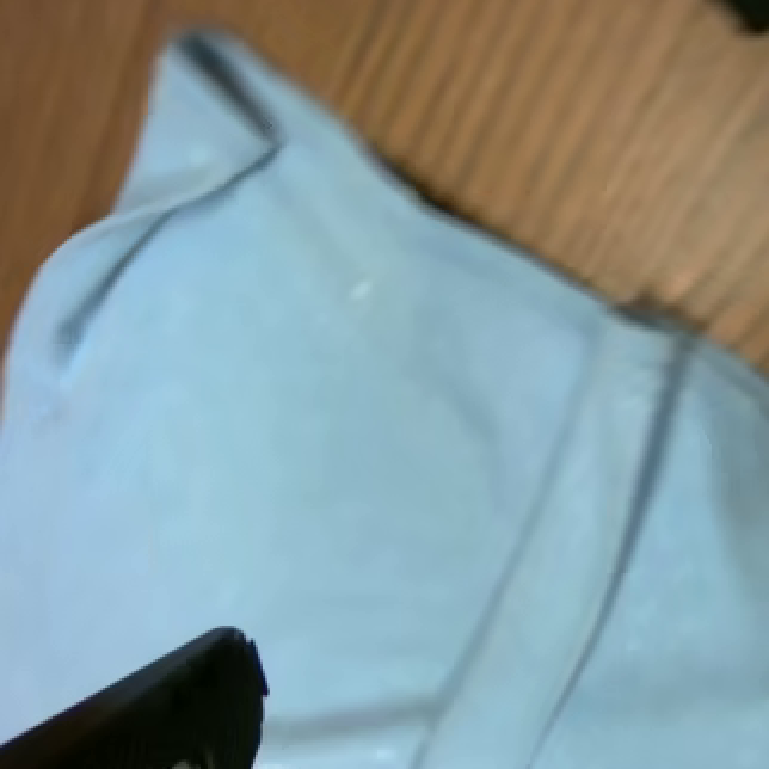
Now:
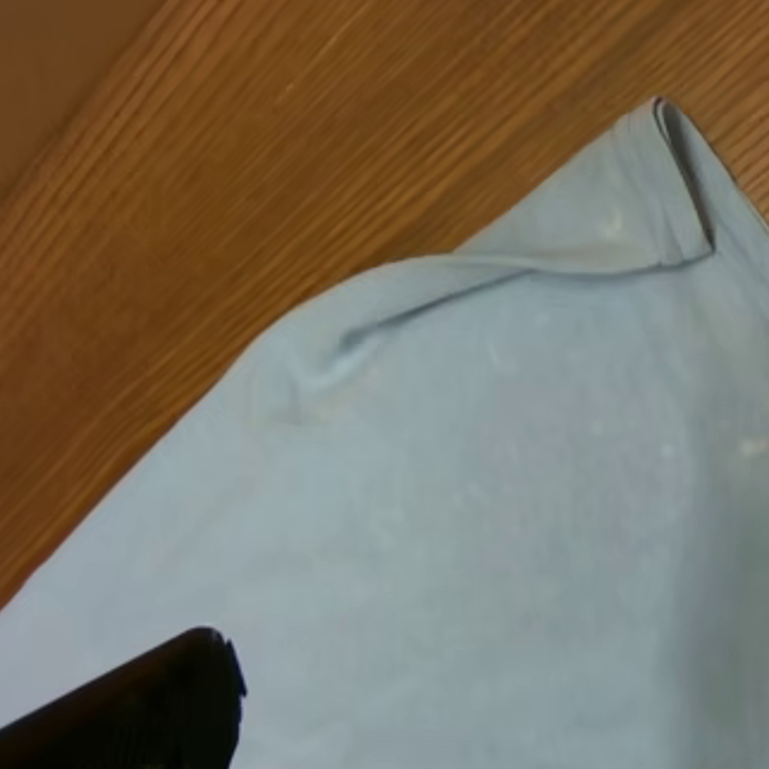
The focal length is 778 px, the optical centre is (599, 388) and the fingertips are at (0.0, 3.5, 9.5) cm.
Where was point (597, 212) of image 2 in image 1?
[186, 147]
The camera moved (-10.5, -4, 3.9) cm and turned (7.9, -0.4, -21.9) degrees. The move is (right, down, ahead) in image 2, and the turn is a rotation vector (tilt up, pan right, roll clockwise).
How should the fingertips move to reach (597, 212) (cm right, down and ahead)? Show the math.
Same point in image 1: (186, 147)
Lens distortion: small
Corrected for the turn = (186, 147) rotated by (-7.9, 0.4, 21.9) degrees = (305, 131)
Disparity in x = 305 - 597 = -292 px
Pixels from centre = 305 - 599 = -294 px
Depth = (focal length * move right - pixels from centre * move ahead) / disparity = (778 * (-10.5) - (-294) * 3.9) / (-292) = (-8169 - (-1146.6)) / (-292) = -7022.4 / (-292) = 24.0 cm
Right of the camera = (x - centre x) * depth / focal length = (597 - 599) * 24.0 / 778 = -0.1 cm
Down from the camera = (y - centre y) * depth / focal length = (212 - 388) * 24.0 / 778 = -5.4 cm
From the fingertips = (right, down, depth) - fingertips = (-0.1, -5.4, 24.0) - (0.0, 3.5, 9.5) = (-0.1, -8.9, 14.5) cm
Is that point where the fingertips would close? no
